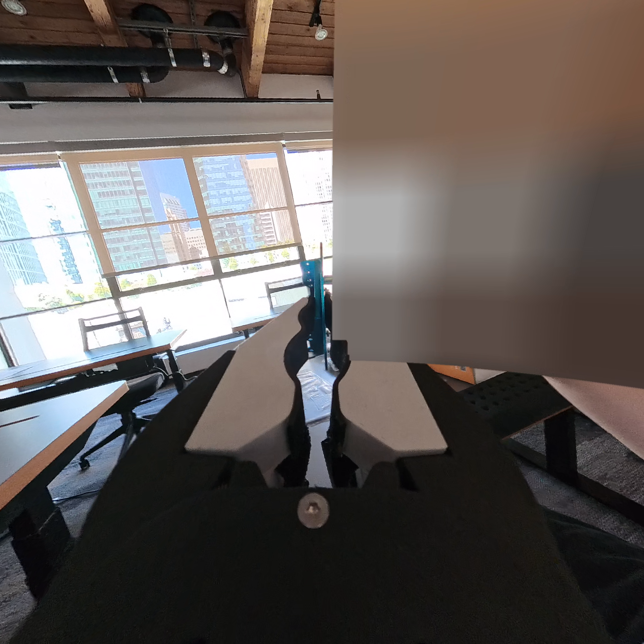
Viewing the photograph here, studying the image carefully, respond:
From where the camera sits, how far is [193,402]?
7.6 cm

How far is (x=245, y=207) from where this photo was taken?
370.6 centimetres

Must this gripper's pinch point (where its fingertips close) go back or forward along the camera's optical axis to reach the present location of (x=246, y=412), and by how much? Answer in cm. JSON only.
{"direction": "back", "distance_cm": 7.9}

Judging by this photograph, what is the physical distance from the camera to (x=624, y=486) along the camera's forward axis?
989 millimetres

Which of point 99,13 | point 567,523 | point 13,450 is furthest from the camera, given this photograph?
point 99,13

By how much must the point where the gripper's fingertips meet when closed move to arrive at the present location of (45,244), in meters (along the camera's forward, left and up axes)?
(2.923, 3.151, 0.870)

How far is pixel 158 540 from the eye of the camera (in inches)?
1.83

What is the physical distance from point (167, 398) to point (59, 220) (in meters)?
2.39

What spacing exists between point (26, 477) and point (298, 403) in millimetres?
661

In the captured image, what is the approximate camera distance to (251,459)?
0.07 meters

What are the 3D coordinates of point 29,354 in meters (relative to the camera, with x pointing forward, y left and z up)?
(3.173, 3.440, -0.376)

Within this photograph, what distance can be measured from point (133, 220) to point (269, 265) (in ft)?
5.58

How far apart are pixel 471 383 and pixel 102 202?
419.1 cm

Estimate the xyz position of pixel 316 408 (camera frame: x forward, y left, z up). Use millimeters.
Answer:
(559, 11, -178)

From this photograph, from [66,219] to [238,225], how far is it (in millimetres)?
1889

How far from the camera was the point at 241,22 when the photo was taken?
8.578 ft

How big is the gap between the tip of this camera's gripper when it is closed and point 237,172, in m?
4.15

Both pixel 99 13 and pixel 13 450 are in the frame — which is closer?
pixel 13 450

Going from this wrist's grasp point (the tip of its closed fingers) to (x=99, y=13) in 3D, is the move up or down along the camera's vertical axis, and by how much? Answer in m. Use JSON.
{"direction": "up", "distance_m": 2.273}

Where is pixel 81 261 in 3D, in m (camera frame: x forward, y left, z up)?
(3.206, 2.852, 0.714)

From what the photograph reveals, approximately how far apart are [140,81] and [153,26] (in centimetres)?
42.2

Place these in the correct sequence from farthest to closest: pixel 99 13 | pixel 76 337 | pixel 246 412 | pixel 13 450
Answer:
pixel 76 337 → pixel 99 13 → pixel 13 450 → pixel 246 412

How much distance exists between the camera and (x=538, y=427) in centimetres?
135.7

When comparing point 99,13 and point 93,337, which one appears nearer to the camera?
point 99,13

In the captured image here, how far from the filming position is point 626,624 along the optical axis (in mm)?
257

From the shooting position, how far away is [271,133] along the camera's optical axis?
11.200 ft

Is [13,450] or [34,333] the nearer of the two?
[13,450]
